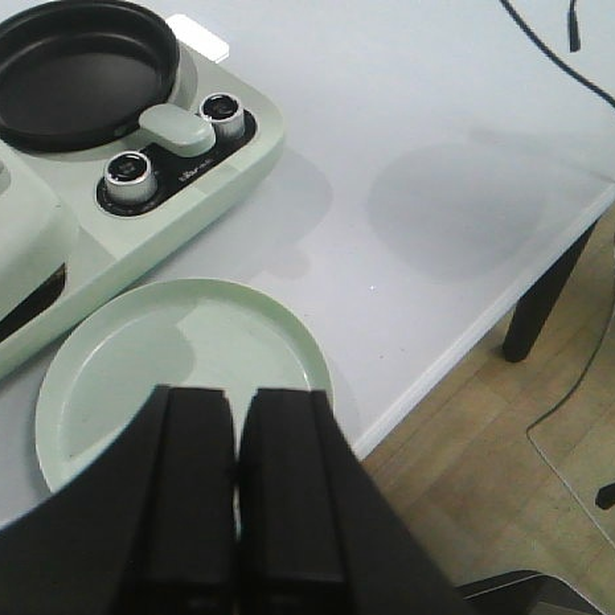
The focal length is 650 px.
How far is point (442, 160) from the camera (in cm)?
52.9
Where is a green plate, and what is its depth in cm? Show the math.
Location: (135, 364)
Opposite edges: (37, 405), (308, 332)
Span in the image = sqrt((308 - 37)^2 + (405 - 332)^2) = 281 px
Physical span ≈ 17.6 cm
Depth = focal length * physical span / span in the image = 650 * 17.6 / 281 = 40.7 cm
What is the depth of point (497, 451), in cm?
119.6
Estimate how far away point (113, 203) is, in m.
0.44
